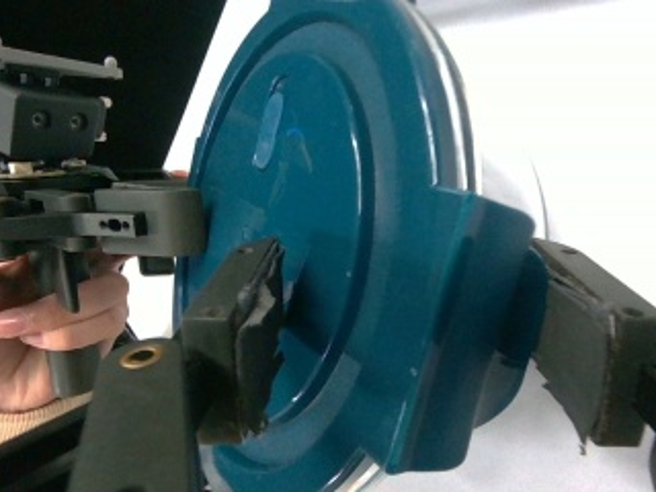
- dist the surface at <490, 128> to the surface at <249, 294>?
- About 13.1cm.
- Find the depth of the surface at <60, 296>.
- The depth is 19.9cm.
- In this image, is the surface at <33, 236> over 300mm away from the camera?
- no
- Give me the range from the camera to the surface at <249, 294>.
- Looks like 7.6cm.
